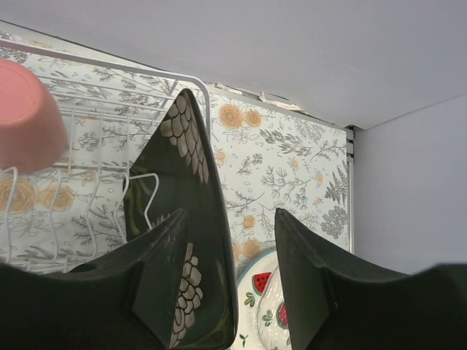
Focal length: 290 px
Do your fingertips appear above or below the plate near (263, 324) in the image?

above

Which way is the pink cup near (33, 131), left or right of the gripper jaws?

left

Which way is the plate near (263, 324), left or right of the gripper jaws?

right

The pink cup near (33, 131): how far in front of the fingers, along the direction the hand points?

8.5 centimeters

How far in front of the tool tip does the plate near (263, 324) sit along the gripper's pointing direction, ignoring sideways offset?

2.1 centimeters

